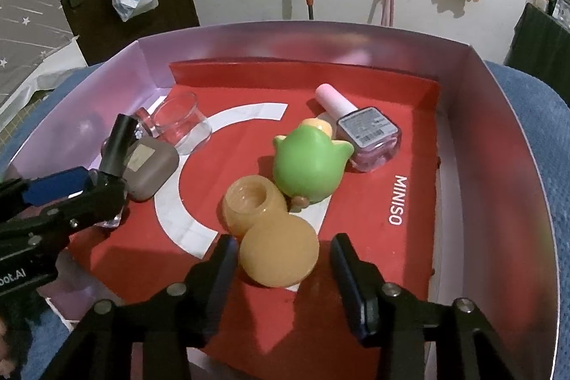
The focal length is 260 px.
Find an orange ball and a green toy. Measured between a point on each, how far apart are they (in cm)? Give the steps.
Orange ball: at (280, 249), depth ≈ 11.1 cm
Green toy: at (310, 169), depth ≈ 13.2 cm
Offset across the image ≈ 3.9 cm
Depth offset = 13.2 − 11.1 = 2.1 cm
Total distance = √(offset across the image² + depth offset²) = √(3.9² + 2.1²) = 4.4 cm
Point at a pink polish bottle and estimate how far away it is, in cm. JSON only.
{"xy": [360, 130], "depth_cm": 15.1}
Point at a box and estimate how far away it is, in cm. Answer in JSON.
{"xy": [494, 135], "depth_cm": 10.2}
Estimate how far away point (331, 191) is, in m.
0.14
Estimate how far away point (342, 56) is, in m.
0.18
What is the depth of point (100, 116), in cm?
20.8
